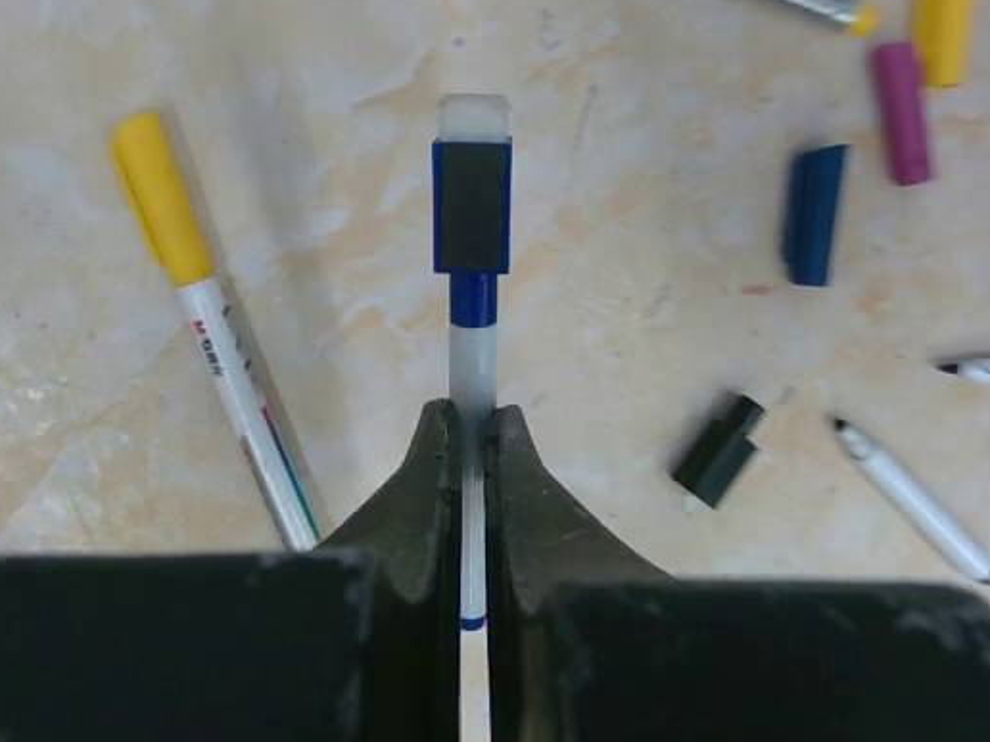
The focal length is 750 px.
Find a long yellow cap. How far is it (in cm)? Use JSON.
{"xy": [156, 192], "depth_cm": 18.1}
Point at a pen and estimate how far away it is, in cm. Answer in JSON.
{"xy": [898, 486], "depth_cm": 23.9}
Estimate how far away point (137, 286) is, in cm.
19.2
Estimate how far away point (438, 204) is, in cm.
12.3
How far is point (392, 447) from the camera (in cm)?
21.1
